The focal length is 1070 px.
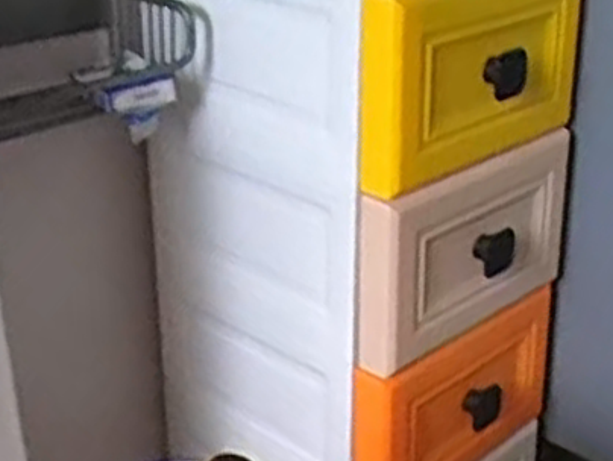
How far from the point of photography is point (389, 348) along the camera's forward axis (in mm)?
820

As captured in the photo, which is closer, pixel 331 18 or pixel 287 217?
pixel 331 18

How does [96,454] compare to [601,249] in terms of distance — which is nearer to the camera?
[601,249]

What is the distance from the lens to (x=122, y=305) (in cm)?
100.5

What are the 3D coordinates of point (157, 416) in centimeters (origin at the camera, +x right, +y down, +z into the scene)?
(-14.2, 17.8, 103.9)

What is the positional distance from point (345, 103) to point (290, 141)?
7.1 centimetres

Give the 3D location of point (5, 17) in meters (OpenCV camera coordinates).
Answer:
(-0.240, -0.171, 0.879)

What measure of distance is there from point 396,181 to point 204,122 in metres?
0.201

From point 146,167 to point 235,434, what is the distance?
0.256m

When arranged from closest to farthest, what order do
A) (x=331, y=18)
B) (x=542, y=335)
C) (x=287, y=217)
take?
(x=331, y=18), (x=287, y=217), (x=542, y=335)

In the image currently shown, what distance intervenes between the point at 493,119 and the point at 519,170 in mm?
68

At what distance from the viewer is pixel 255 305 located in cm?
92.1

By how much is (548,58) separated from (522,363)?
0.274 m

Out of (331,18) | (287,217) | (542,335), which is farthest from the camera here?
(542,335)

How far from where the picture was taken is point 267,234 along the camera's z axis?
2.874 feet

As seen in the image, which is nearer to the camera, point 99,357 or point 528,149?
point 528,149

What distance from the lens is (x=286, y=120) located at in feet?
2.677

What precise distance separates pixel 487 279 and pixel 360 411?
14.8 cm

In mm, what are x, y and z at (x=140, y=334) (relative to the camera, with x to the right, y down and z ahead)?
(-155, 97, 1018)

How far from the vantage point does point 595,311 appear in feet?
3.149

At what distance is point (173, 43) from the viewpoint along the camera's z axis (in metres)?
0.843

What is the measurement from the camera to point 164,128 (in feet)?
3.017

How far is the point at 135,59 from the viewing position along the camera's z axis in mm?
868
